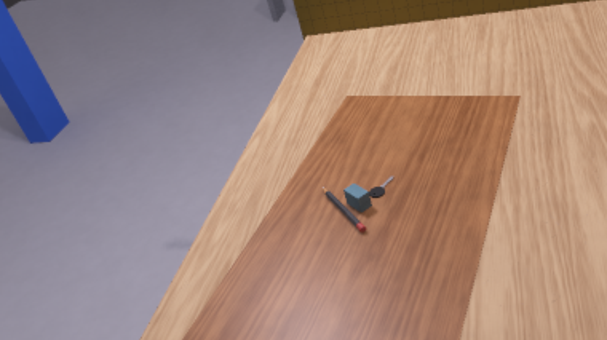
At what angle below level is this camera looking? 34°.
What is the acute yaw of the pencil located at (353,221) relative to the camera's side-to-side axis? 65°.
